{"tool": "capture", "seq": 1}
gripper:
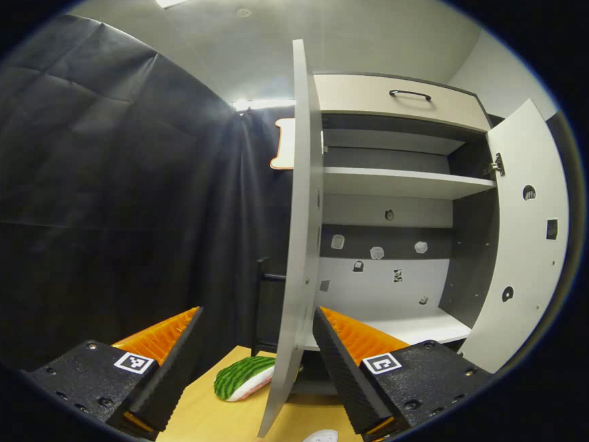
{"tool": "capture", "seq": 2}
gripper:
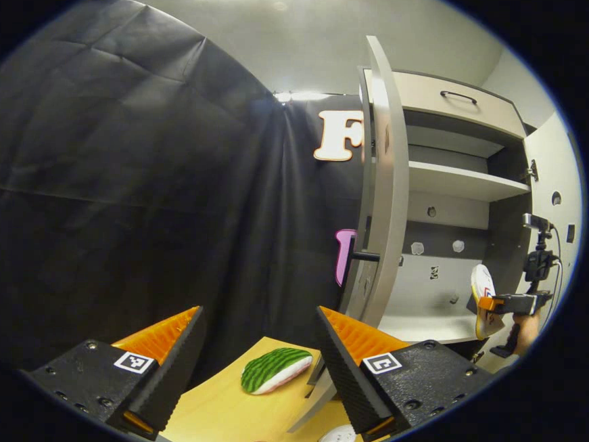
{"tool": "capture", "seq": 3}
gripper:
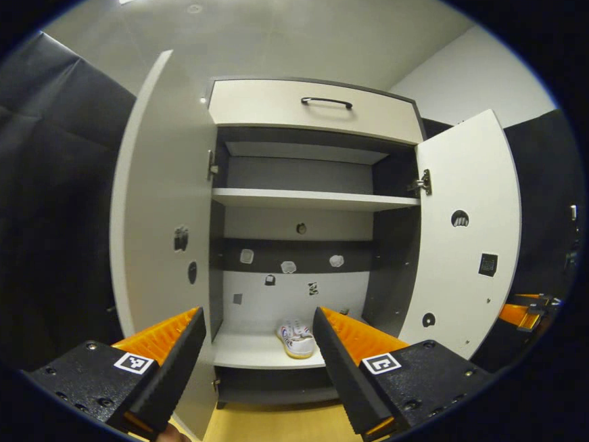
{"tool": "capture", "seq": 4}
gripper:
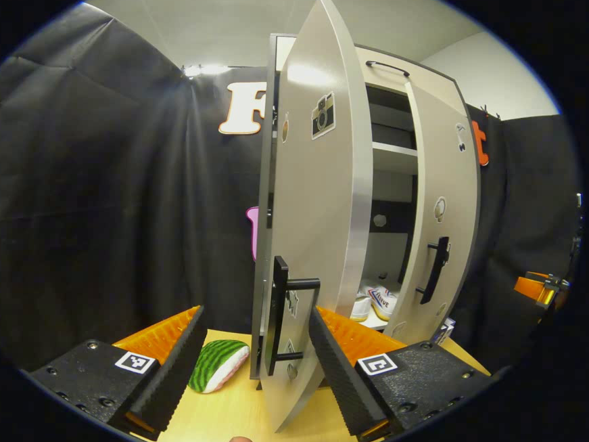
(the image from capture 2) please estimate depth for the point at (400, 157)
About 18.3 cm from the camera.
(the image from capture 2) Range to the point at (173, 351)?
The point at (173, 351) sits about 7.3 cm away.
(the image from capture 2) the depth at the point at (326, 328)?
The camera is 11.5 cm from the point at (326, 328).
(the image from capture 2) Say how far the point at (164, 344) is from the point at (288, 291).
It comes to 108.5 cm.
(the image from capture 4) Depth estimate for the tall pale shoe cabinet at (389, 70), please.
It's roughly 35.5 cm from the lens.
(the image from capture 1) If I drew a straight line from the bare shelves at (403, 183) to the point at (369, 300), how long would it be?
Around 42.7 cm.
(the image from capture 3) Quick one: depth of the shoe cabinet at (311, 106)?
I'd estimate 41.5 cm.
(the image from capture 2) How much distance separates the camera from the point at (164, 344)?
It's 7.8 cm away.
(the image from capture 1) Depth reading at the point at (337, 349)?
About 9.1 cm.
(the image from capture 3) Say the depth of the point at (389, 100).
About 44.7 cm from the camera.
